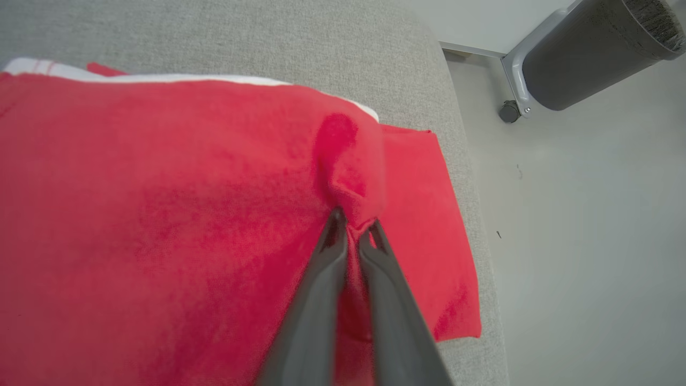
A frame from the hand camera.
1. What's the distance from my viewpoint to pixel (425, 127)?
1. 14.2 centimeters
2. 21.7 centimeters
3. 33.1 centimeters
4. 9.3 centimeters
2. 21.7 centimeters
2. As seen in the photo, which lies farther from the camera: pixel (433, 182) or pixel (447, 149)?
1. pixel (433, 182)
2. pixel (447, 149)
2. pixel (447, 149)
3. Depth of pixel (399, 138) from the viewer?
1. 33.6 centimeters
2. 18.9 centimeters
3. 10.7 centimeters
2. 18.9 centimeters
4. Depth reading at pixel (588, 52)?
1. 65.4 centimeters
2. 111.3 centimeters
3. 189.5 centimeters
1. 65.4 centimeters
